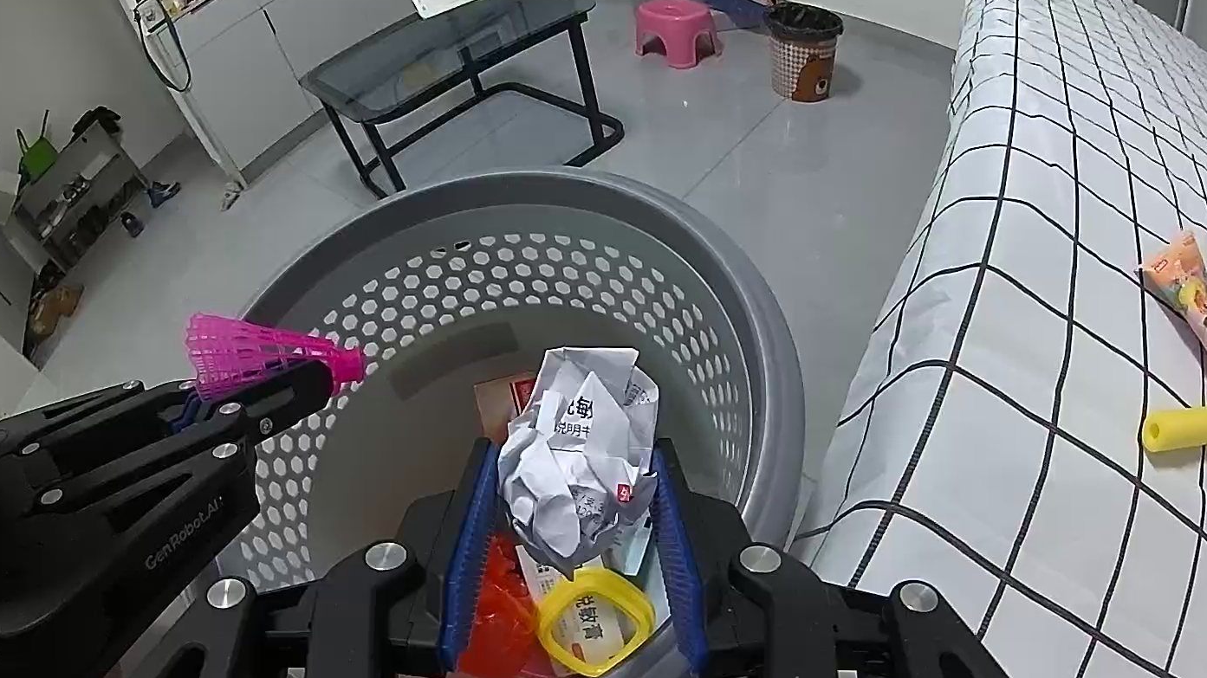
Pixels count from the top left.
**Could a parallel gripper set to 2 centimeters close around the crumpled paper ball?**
No

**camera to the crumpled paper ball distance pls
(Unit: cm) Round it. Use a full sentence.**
The range from the camera to the crumpled paper ball is 11 centimeters.

